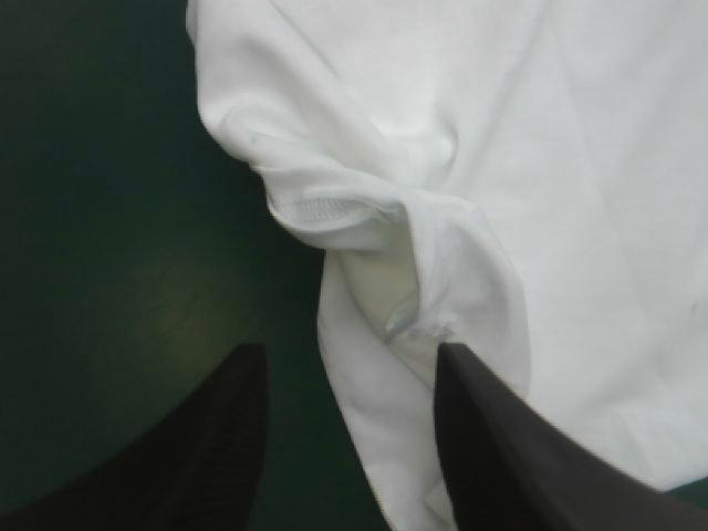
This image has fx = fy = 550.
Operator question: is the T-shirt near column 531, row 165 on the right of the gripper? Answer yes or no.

yes

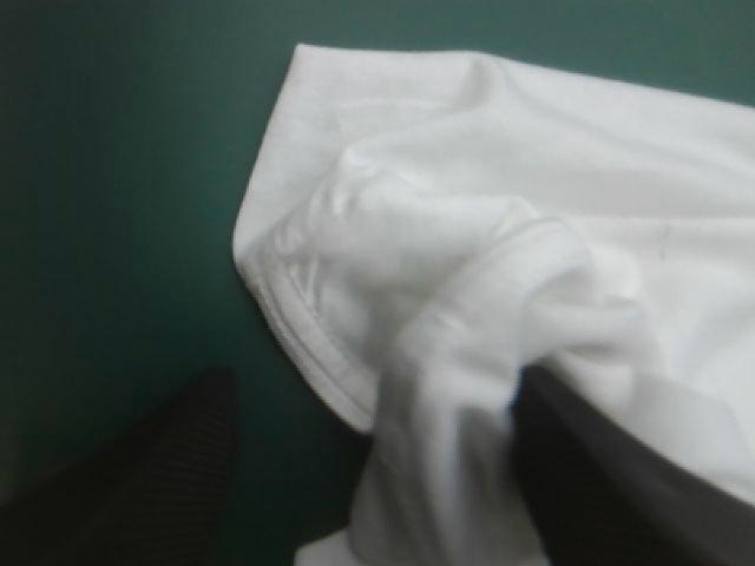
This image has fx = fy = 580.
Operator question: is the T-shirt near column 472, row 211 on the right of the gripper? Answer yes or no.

yes

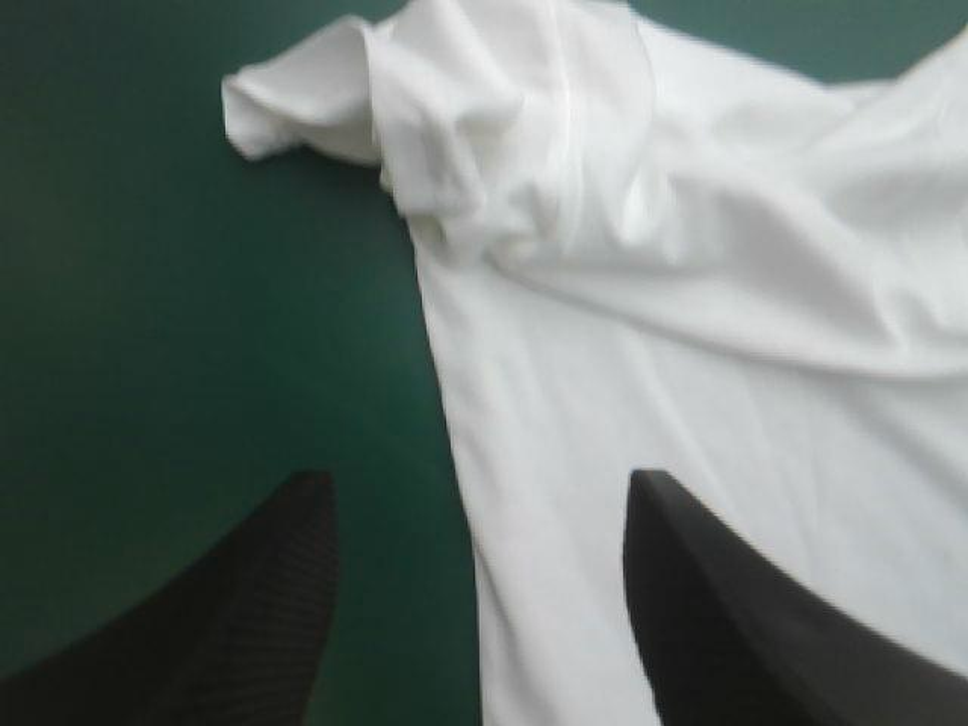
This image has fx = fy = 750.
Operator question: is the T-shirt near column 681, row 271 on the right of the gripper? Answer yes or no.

yes

